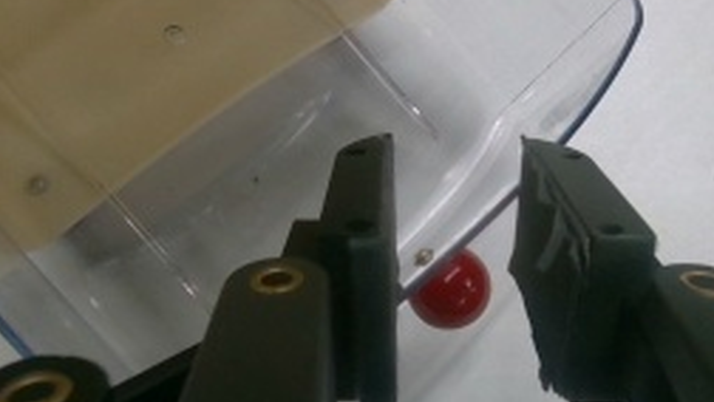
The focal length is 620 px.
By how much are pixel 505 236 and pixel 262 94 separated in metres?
0.083

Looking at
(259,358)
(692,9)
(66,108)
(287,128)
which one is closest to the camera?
(259,358)

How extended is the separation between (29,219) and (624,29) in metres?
0.187

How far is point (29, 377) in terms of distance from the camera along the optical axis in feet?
0.215

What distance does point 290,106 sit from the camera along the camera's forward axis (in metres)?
0.188

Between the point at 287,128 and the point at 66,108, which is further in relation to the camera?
the point at 287,128

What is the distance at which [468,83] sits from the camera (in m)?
0.195

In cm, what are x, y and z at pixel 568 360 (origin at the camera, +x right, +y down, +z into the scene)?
(3.1, 2.4, 8.7)

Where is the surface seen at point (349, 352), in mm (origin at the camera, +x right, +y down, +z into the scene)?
(-1, 22, 88)

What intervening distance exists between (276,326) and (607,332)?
0.047 metres

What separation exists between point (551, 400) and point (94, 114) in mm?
140

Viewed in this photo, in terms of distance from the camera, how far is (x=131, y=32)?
6.82 inches

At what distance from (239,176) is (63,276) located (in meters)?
0.052

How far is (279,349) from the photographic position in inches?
2.69

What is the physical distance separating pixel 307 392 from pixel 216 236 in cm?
11.5

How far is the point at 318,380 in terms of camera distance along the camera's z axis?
2.51 inches

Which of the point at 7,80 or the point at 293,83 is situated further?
the point at 293,83

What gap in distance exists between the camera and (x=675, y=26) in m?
0.208

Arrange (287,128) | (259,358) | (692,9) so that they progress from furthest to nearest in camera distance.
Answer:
(692,9) → (287,128) → (259,358)

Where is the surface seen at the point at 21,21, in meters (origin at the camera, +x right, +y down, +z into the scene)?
(-0.087, -0.046, 0.173)

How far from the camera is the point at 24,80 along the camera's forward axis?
166mm

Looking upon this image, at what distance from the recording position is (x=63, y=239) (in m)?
0.169
